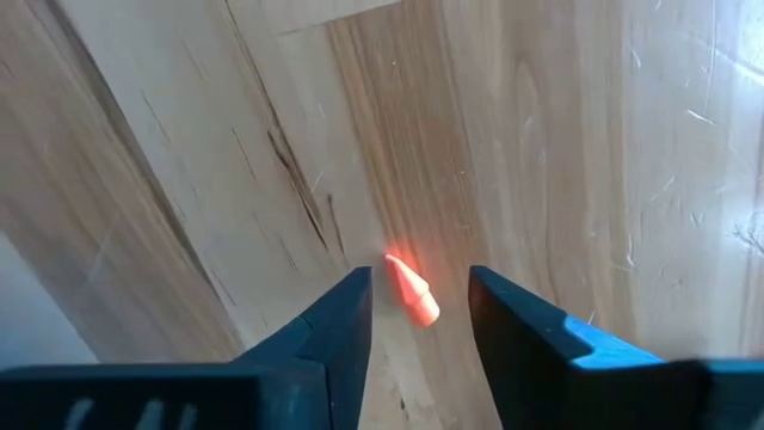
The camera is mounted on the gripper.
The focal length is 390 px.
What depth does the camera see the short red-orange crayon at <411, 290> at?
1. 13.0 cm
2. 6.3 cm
1
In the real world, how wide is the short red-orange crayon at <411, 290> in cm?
1.1 cm
